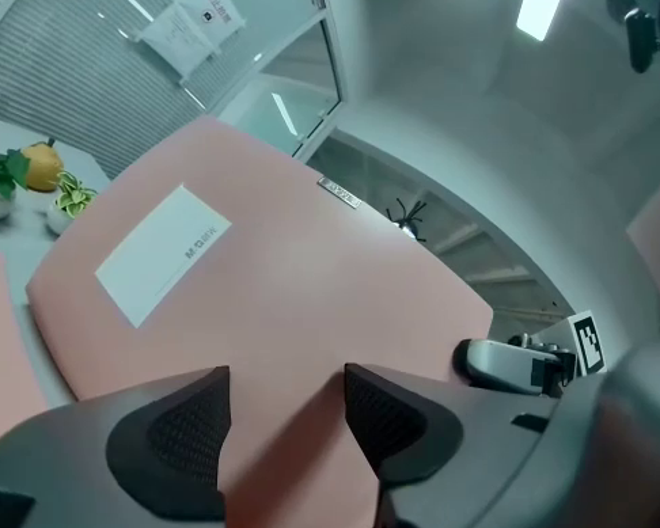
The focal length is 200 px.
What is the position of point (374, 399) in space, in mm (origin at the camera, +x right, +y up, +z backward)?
(19, -53, -73)

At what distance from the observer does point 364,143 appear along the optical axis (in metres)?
1.919

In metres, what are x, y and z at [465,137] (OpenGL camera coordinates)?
(1.415, 1.255, -1.779)

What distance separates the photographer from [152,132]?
2.237ft

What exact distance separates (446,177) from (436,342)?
210.7cm

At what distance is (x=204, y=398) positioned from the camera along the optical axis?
60 mm

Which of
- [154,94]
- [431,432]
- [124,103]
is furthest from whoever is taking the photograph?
[154,94]

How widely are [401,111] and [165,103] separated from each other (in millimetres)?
2149

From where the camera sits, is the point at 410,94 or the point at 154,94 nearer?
the point at 154,94

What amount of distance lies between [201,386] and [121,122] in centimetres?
120.1

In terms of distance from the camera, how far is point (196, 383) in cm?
6.2

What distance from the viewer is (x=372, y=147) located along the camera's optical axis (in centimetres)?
190.9

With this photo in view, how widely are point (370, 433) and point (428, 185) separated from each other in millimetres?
2192

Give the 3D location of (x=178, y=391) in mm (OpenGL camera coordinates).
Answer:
(-51, -46, -52)

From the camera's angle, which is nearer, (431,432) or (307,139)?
(431,432)

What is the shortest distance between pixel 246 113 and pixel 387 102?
5.193 feet

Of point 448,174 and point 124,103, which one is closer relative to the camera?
point 124,103

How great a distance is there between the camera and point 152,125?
660mm

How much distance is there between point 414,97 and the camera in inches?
73.96

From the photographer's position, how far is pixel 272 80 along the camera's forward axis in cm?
194.1

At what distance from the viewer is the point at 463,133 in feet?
5.857

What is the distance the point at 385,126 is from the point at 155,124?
199.1 centimetres

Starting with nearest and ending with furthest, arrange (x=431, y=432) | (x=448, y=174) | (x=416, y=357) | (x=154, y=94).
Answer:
(x=431, y=432)
(x=416, y=357)
(x=154, y=94)
(x=448, y=174)
